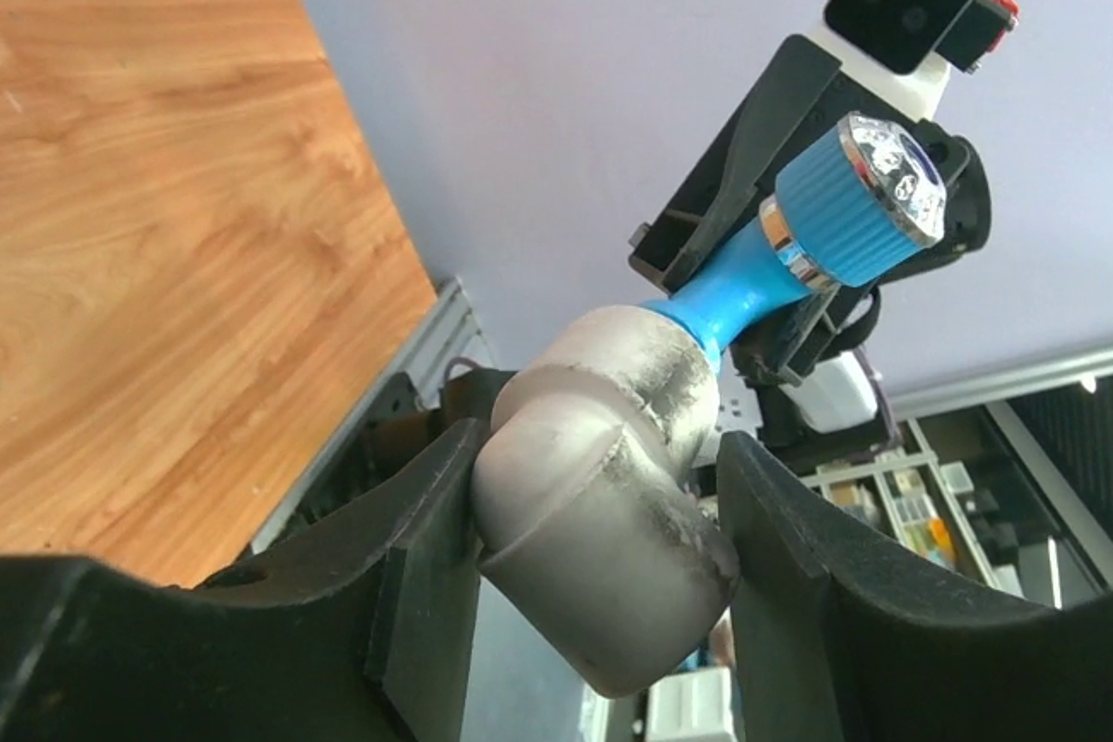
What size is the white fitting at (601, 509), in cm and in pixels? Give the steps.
Actual size: about 6.7 cm
Edge pixels: (580, 319), (622, 694)
Size in pixels = sqrt((622 - 580)^2 + (694 - 319)^2) = 377 px
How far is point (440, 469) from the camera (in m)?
0.113
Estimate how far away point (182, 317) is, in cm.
44.5
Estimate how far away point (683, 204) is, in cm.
26.3
